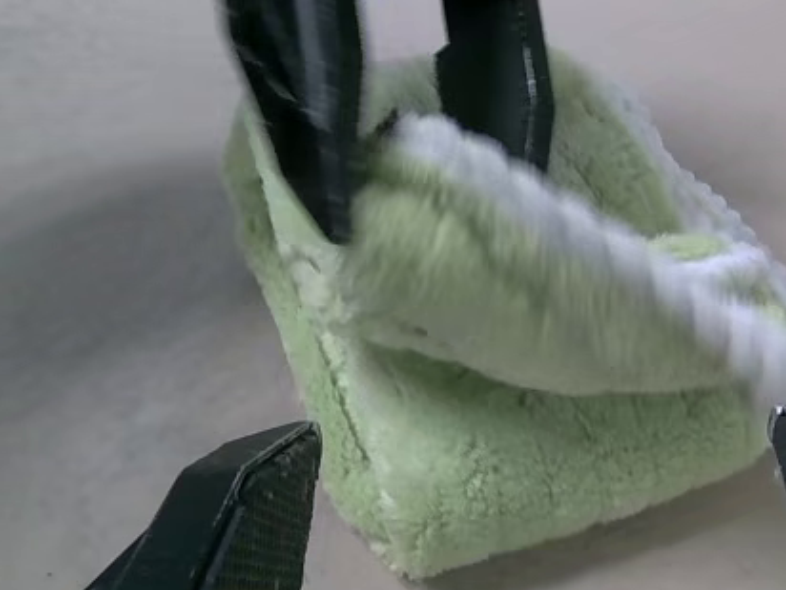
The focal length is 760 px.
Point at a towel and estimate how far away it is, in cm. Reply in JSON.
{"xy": [474, 421], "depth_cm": 15.4}
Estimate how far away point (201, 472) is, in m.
0.078
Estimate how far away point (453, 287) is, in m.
0.112
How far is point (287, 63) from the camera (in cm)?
10.9
